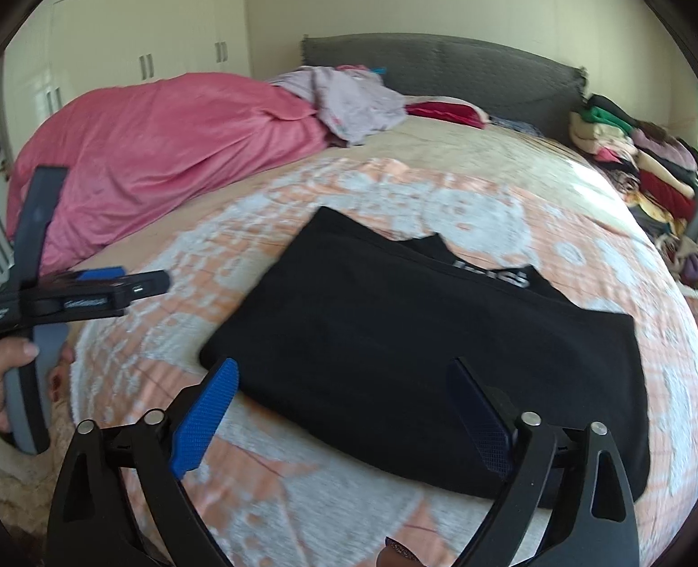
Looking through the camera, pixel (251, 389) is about 19.0 cm away.
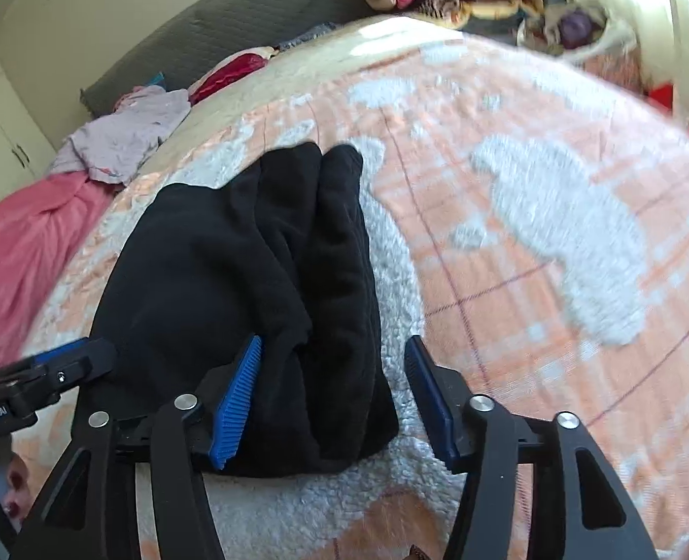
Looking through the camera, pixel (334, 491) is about 11.2 cm away.
